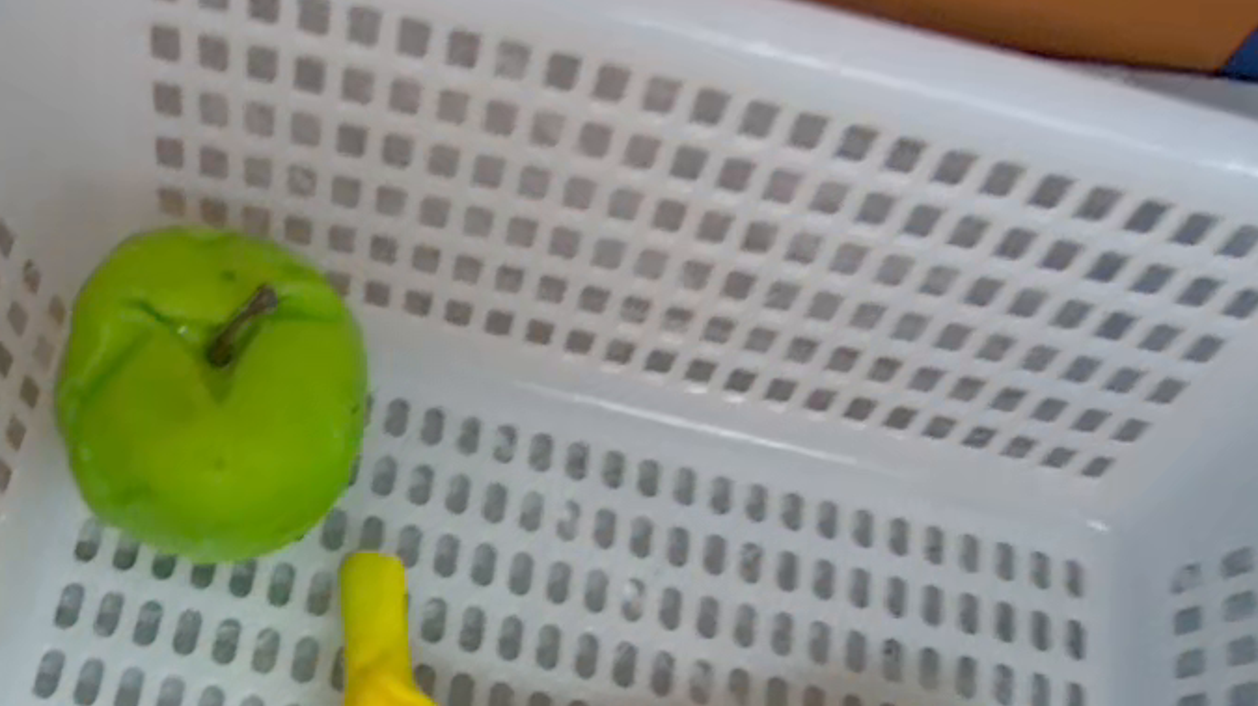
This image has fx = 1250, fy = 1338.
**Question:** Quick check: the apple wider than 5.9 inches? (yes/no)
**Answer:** no

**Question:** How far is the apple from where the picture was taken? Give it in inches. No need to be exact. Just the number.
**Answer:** 10

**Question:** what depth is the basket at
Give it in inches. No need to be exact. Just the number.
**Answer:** 10

